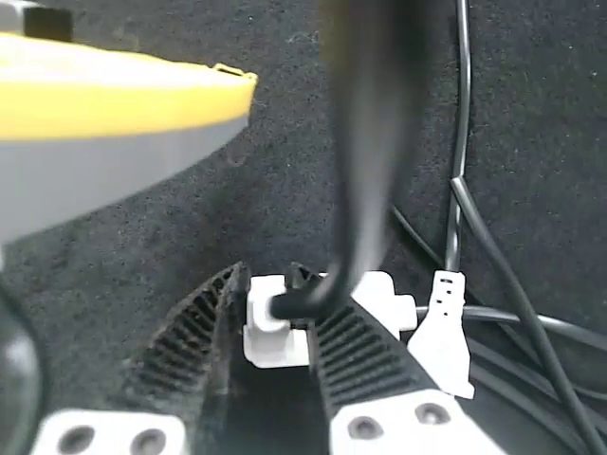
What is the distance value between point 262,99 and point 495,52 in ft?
0.331

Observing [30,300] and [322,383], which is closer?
[322,383]

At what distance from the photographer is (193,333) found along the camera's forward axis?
10.0cm

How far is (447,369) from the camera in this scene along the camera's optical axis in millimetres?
137

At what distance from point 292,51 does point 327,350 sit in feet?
0.459

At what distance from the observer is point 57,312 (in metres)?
0.166

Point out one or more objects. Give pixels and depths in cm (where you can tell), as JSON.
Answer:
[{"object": "small white plug", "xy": [267, 342], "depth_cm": 12.2}, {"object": "black cord", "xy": [365, 143]}]

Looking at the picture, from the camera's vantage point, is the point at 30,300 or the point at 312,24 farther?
the point at 312,24

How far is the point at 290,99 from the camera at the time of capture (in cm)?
18.4

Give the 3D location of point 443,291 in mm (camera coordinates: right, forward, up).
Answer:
(49, 147, -24)

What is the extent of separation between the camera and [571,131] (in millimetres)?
171

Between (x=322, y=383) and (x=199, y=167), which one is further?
(x=199, y=167)

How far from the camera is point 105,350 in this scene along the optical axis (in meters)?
0.160

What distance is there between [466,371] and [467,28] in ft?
0.456

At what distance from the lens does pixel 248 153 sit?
7.03 inches

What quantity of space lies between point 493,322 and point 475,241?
0.030m

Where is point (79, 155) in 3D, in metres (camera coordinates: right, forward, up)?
(-0.031, 0.062, 0.009)

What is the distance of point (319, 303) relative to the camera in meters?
0.112
